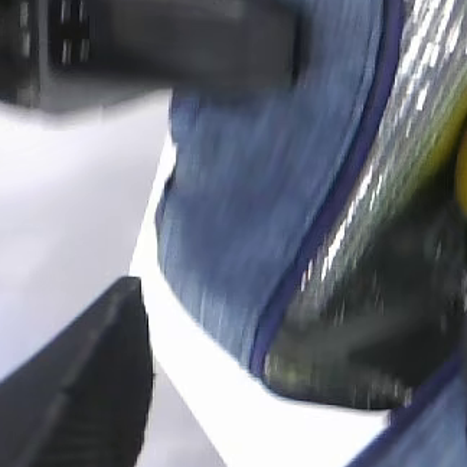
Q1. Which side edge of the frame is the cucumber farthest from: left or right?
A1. left

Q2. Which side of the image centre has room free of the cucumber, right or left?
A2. left

